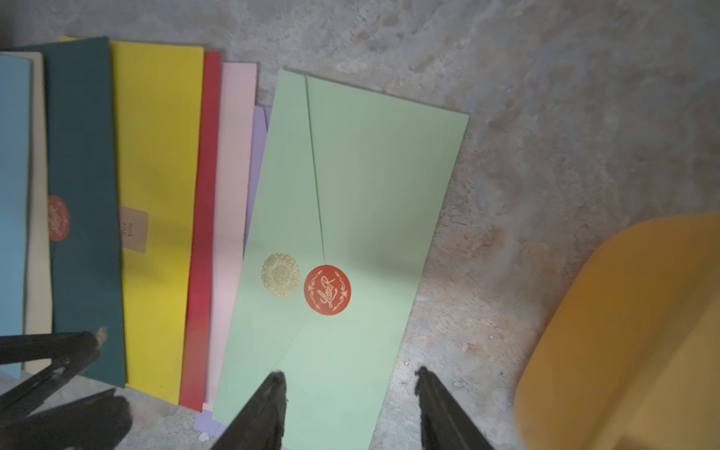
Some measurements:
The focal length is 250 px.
If the items were numbered upward starting from the bottom of the picture, which of the light green envelope or the round red seal sticker at pixel (327, 290) gets the smaller number?
[a] the round red seal sticker [b] the light green envelope
[a] the round red seal sticker

If this photo were rotated 180 degrees, which would then sit nearer the top edge, the round red seal sticker at pixel (327, 290) or the light green envelope?
[a] the light green envelope [b] the round red seal sticker
[b] the round red seal sticker

